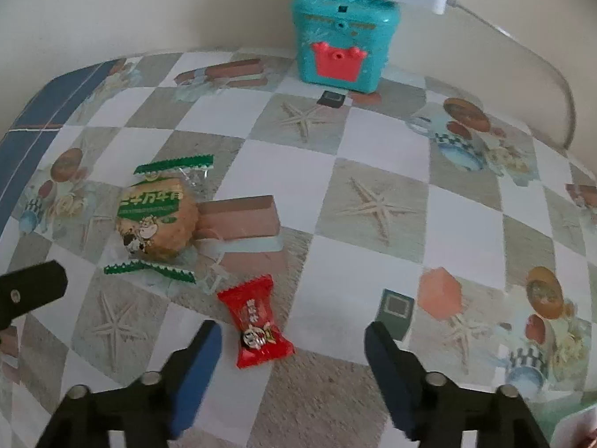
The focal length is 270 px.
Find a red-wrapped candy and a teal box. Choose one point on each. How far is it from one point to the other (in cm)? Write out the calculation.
Red-wrapped candy: at (262, 343), depth ≈ 12.1 cm
Teal box: at (343, 32), depth ≈ 14.5 cm
Gap across the image ≈ 20.7 cm
Depth gap = 14.5 - 12.1 = 2.4 cm
Straight-line distance = √(gap across the image² + depth gap²) = √(20.7² + 2.4²) = 20.8 cm
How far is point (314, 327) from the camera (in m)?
0.136
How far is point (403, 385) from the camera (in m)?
0.070
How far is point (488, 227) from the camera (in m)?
0.153
